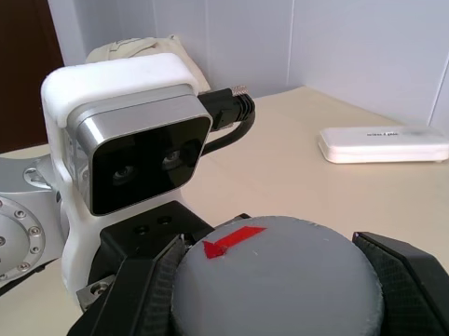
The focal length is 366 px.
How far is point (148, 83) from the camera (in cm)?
10.7
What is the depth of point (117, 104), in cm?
10.2
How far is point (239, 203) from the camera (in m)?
0.45
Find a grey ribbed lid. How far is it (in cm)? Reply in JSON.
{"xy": [275, 296], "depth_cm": 7.8}
